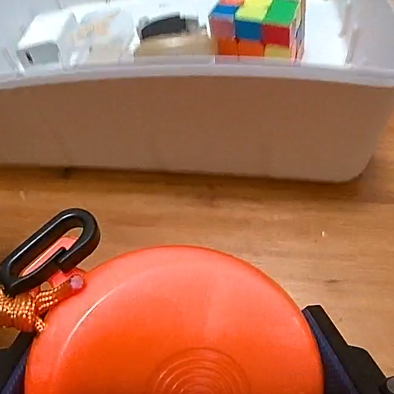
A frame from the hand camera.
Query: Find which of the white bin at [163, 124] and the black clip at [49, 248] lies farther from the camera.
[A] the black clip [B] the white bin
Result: B
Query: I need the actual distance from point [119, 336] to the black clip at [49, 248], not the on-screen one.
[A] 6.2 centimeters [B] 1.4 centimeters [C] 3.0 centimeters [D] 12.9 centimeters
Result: C
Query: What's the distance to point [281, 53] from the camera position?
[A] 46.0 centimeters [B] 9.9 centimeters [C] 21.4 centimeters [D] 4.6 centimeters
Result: C
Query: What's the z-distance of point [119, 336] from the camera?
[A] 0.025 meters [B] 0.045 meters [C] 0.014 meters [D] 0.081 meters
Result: D
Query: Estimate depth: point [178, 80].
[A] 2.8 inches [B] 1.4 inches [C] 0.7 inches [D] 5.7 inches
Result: D
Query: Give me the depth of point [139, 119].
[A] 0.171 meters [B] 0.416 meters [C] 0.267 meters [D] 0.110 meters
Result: A
